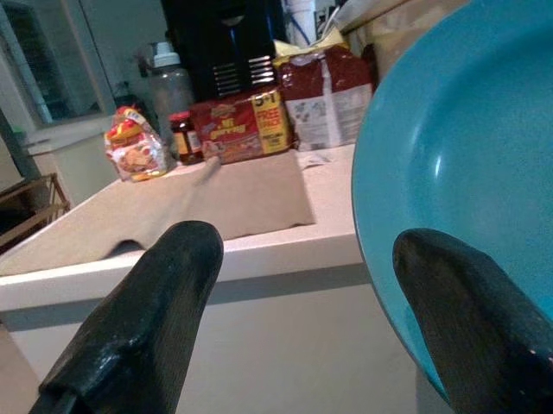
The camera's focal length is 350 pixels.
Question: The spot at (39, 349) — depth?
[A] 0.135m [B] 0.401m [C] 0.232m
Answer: [B] 0.401m

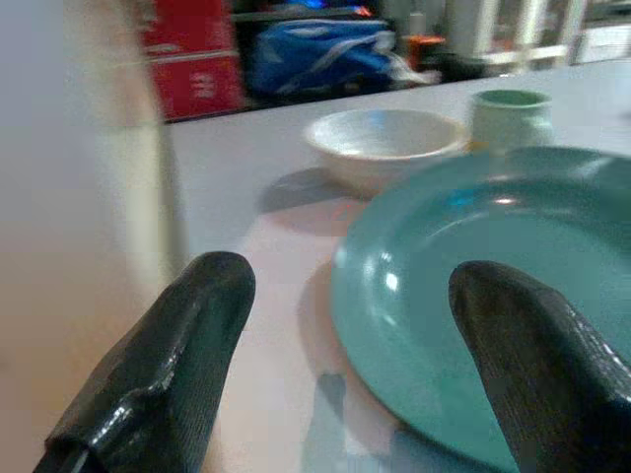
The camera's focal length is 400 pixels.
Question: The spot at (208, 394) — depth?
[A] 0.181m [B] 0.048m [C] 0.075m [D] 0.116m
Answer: [C] 0.075m

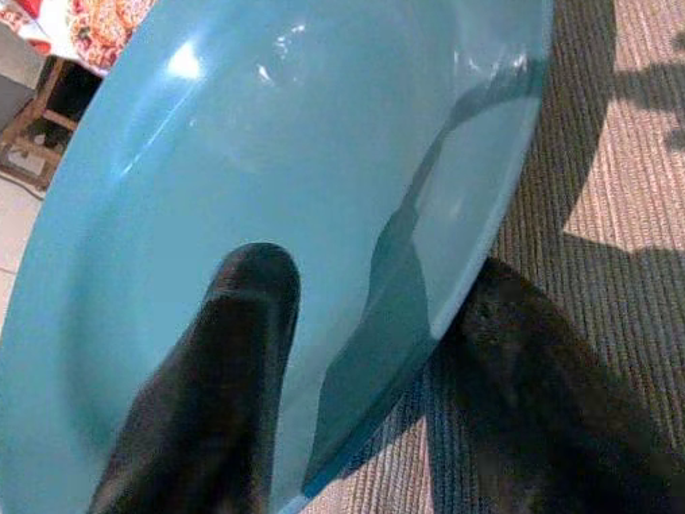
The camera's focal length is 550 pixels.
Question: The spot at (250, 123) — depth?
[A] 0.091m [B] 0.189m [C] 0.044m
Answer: [B] 0.189m

